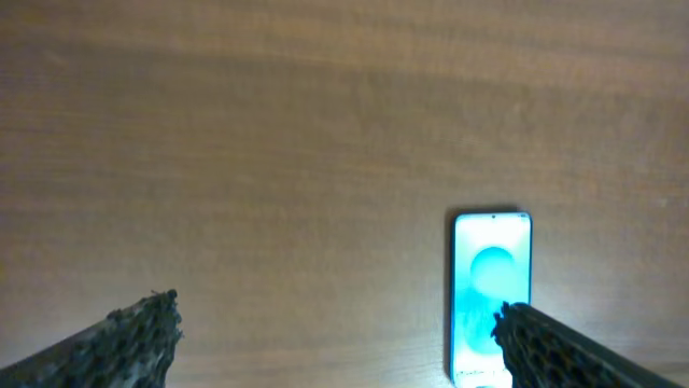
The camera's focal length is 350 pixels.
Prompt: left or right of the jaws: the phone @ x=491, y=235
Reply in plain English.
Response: Looks like right.

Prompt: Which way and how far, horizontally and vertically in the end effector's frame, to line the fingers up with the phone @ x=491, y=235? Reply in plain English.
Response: Shift 130 millimeters right and 96 millimeters down.

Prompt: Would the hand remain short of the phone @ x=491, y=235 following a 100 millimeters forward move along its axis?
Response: yes

